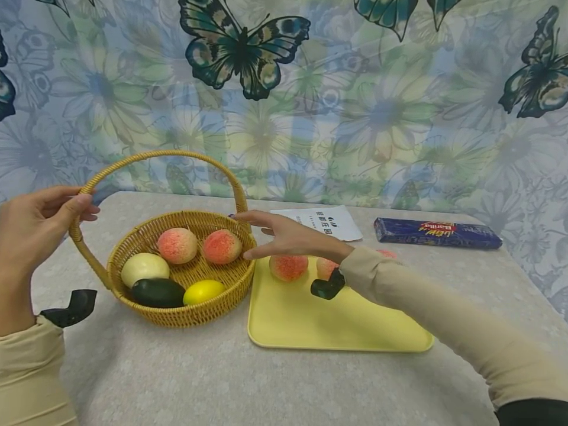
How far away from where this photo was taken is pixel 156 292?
0.428m

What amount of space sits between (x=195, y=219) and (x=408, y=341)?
0.458 m

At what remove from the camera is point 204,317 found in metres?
0.450

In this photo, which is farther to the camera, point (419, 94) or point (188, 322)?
point (419, 94)

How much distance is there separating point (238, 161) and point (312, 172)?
0.184 m

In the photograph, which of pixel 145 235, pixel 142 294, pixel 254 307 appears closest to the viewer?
pixel 142 294

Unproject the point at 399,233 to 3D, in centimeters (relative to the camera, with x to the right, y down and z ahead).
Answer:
(26.0, 5.1, 64.6)

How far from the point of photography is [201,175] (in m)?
0.732

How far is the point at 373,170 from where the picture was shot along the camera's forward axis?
690 millimetres

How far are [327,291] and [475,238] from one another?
0.444 metres

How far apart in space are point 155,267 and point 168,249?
0.153ft

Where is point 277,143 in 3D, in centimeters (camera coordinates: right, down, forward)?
(-1.6, -18.3, 66.6)

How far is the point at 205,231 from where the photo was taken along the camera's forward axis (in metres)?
0.600

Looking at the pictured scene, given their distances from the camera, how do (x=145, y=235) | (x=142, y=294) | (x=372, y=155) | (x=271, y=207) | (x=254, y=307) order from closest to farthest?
(x=142, y=294) → (x=254, y=307) → (x=145, y=235) → (x=372, y=155) → (x=271, y=207)

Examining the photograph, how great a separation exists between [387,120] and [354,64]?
0.486ft

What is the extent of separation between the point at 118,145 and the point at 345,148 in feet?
1.822

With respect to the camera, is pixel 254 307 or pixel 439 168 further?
pixel 439 168

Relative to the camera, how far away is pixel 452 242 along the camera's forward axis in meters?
0.647

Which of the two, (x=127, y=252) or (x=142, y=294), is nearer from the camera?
(x=142, y=294)

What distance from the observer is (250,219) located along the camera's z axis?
436 millimetres

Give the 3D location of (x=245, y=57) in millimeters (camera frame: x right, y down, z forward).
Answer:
(-73, -324, 529)

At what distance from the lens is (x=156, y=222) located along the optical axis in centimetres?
56.6

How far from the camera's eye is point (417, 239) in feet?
2.130
